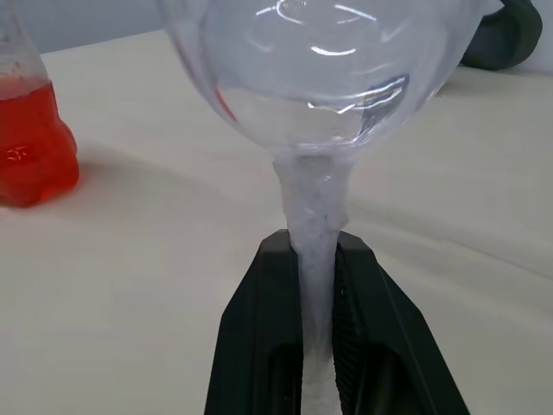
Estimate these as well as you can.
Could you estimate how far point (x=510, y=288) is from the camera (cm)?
15.5 centimetres.
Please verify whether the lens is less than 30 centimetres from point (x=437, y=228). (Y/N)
Y.
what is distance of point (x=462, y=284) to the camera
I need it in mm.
157 millimetres.
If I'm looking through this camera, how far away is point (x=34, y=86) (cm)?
19.5 centimetres.
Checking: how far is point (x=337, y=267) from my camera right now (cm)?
7.5 centimetres.
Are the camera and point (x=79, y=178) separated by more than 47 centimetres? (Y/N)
N.
